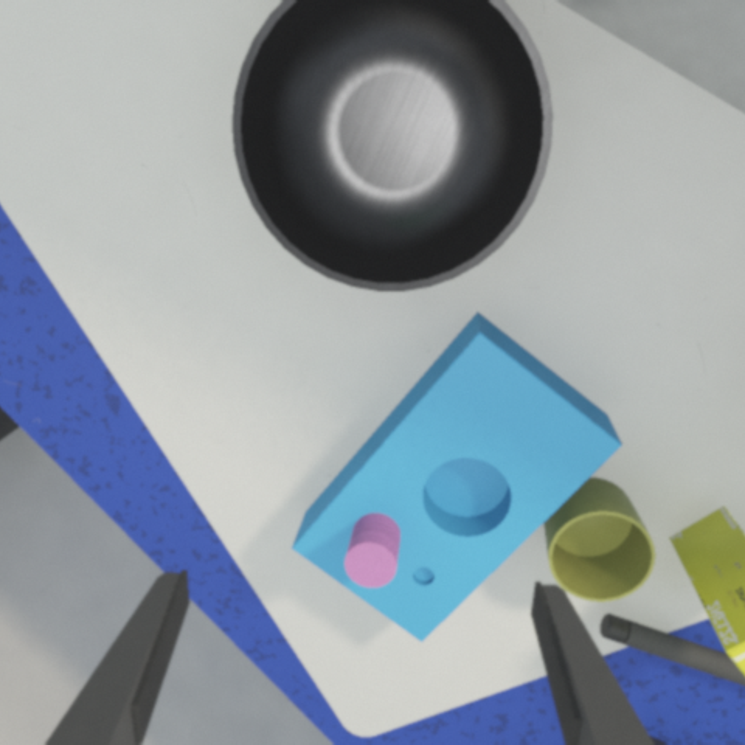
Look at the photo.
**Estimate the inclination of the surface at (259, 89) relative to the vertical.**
23°

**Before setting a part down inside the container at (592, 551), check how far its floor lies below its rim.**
1 inch

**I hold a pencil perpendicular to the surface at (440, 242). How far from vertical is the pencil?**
50°

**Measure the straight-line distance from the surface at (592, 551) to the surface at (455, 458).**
3 inches

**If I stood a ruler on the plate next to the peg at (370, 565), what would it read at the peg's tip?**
1 inch

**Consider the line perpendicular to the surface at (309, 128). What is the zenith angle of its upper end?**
30°

